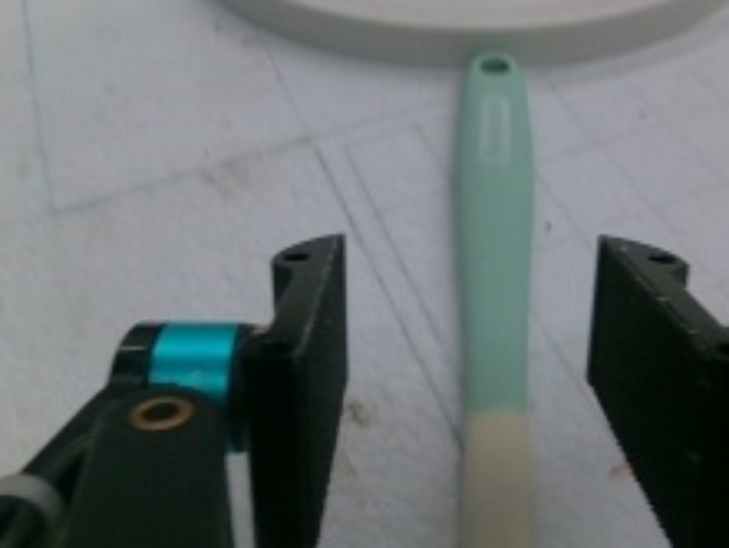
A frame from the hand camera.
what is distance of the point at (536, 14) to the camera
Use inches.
7.5 inches
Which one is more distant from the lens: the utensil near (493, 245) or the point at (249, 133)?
the point at (249, 133)
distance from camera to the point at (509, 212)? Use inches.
6.2 inches
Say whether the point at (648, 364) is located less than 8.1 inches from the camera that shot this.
yep
